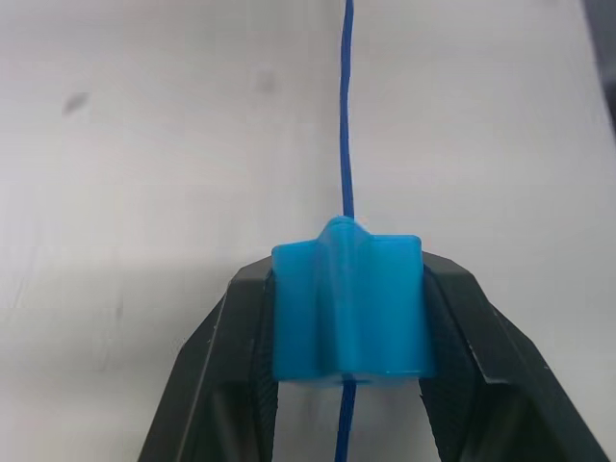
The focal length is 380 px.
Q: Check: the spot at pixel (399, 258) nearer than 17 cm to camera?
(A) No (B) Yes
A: B
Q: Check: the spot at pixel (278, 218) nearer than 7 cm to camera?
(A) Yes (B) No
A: B
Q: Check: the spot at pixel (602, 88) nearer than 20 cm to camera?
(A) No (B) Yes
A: B
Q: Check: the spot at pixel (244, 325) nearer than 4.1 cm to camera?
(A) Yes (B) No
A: B
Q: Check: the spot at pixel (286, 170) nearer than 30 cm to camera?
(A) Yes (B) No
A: A
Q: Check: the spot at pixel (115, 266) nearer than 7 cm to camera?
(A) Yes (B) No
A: B
